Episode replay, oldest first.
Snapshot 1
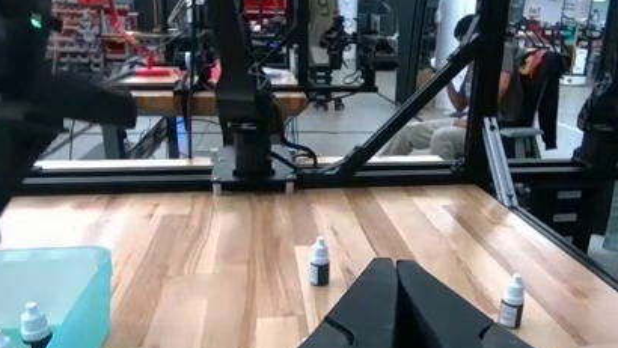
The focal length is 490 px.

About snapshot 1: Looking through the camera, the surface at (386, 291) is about 8.4 cm away.
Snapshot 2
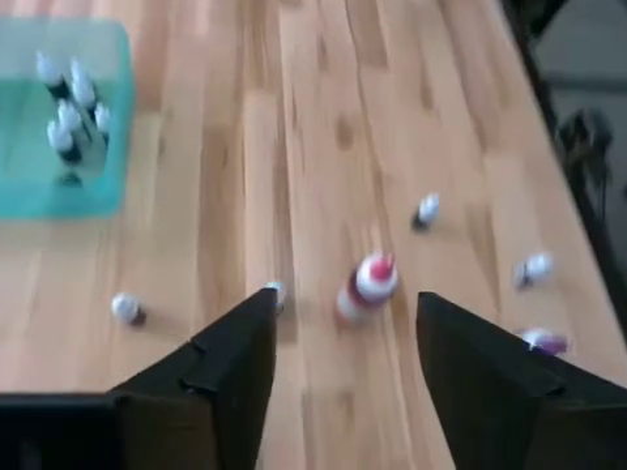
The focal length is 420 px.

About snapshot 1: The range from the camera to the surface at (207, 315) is 44.3 cm.
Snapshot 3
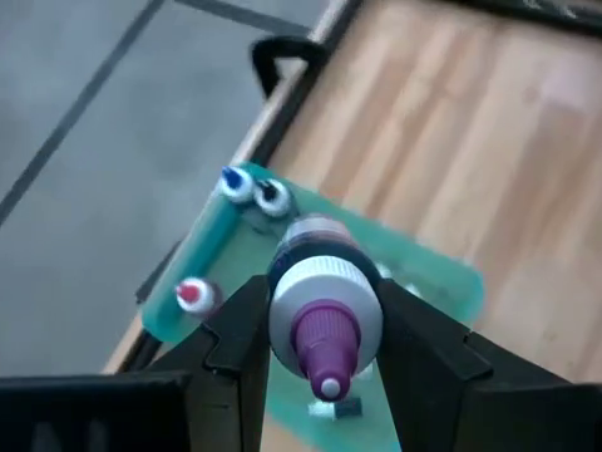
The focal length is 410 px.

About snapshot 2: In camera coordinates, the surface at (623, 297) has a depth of 42.0 cm.
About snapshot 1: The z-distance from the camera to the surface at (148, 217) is 66.8 cm.
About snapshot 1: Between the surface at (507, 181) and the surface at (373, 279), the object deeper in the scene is the surface at (507, 181).
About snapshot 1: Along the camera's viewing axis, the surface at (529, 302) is 44.4 cm out.
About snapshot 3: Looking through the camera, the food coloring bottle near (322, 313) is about 8.7 cm away.
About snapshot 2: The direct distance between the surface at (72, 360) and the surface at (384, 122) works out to 38.4 cm.
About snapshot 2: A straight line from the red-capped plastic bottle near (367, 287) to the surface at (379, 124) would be 24.1 cm long.
